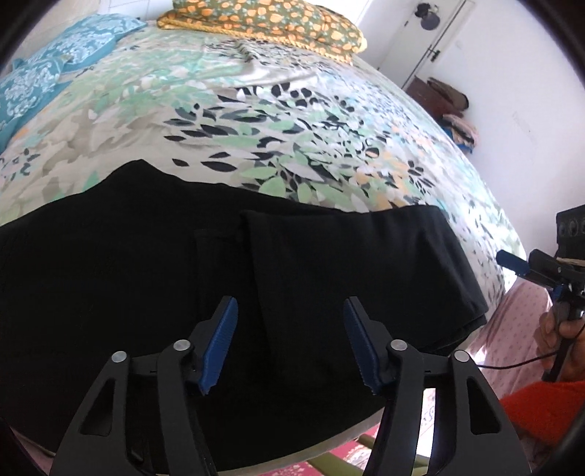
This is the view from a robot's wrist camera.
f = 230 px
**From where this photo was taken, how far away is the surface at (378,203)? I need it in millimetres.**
282 mm

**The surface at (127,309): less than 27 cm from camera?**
Yep

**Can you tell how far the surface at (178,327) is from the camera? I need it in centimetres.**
13.0 cm

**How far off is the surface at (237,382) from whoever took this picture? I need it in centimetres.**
12.4 cm

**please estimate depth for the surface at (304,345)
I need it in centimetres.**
14.3 cm

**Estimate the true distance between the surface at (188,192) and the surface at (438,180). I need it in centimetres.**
50.4 cm

